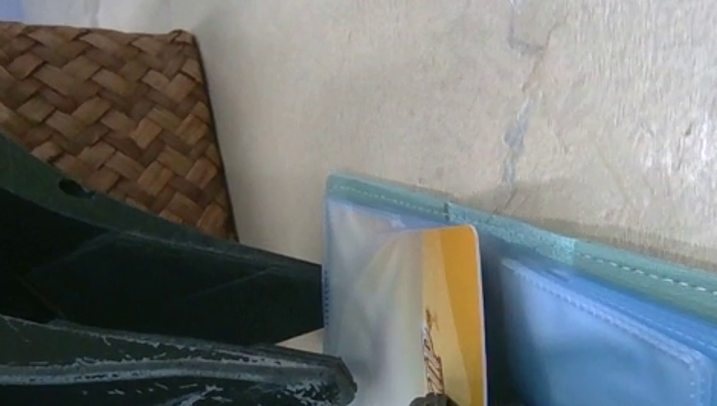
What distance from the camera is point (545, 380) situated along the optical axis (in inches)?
5.01

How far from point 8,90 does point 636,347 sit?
239 mm

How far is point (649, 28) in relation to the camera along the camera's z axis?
112 mm

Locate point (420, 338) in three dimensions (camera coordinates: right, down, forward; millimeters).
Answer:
(15, 33, 161)

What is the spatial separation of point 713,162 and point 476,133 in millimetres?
61

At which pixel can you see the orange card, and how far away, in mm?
(459,302), 140 mm

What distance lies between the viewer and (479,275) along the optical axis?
13.5 centimetres

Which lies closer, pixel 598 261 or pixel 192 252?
pixel 598 261

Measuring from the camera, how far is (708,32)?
10.2cm

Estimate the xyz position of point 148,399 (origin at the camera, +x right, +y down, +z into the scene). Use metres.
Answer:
(-0.048, 0.046, 0.162)

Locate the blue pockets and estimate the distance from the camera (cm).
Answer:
(612, 376), 11.2 cm

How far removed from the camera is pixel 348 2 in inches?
7.78

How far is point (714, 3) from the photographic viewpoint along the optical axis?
0.331 feet

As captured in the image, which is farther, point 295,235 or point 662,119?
point 295,235

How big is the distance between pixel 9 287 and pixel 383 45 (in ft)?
0.395

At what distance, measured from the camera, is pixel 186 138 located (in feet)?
0.951

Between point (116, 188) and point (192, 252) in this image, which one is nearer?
point (192, 252)

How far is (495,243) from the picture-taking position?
14.4cm

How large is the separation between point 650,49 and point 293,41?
140mm
